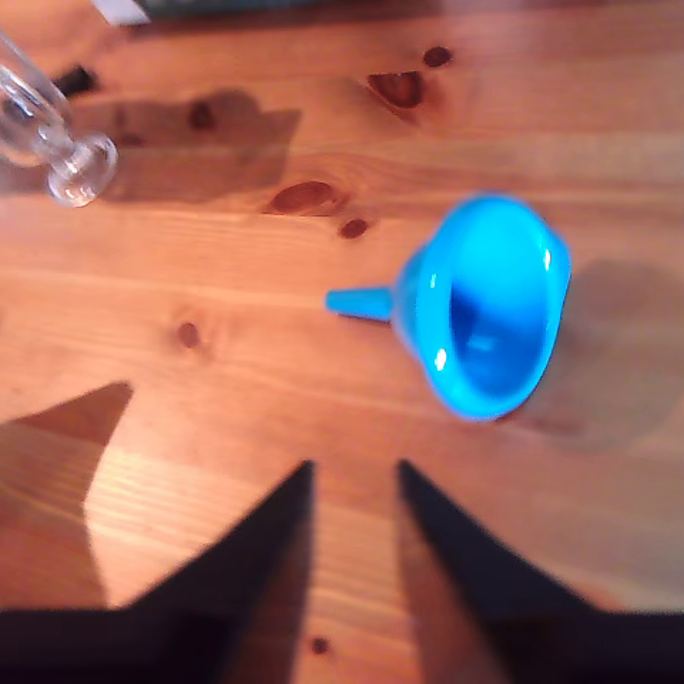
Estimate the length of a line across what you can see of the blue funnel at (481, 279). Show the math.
True size ≈ 6.9 cm
Edges: (417, 357), (535, 214)
Size in the image = √((535 − 417)² + (357 − 214)²) = 185 px
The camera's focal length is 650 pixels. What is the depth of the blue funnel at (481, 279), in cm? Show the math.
Distance from the camera = focal length × true size ÷ size in the image = 650 × 6.9 ÷ 185 = 24.2 cm
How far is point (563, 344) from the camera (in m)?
0.273
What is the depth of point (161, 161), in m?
0.417
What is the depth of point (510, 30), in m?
0.353
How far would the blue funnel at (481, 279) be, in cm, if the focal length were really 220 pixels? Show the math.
Distance from the camera = focal length × true size ÷ size in the image = 220 × 6.9 ÷ 185 = 8.2 cm
